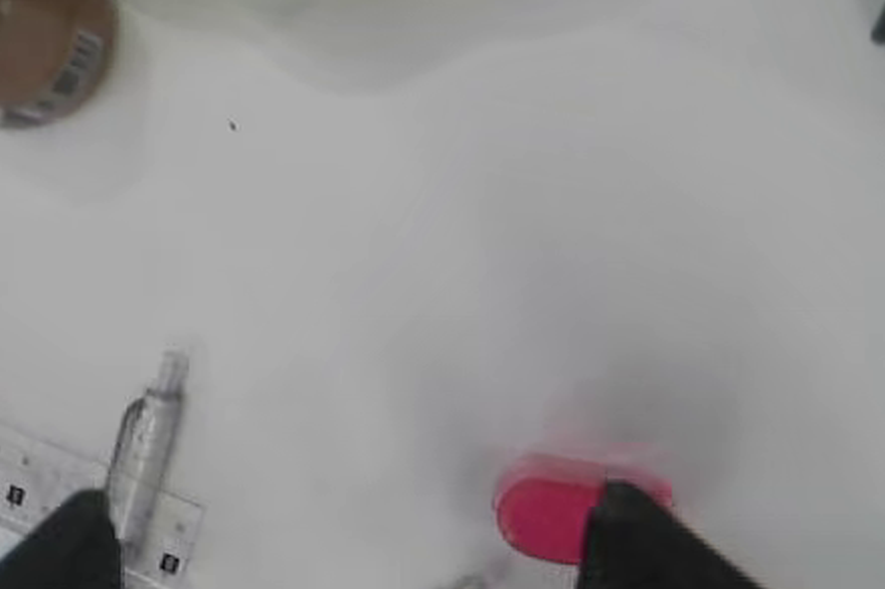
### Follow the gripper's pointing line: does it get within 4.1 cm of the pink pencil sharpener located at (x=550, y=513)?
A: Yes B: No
B: No

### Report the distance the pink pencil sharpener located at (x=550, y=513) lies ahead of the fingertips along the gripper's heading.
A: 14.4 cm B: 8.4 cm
B: 8.4 cm

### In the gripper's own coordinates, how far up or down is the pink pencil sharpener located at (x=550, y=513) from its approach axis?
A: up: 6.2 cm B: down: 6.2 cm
B: down: 6.2 cm

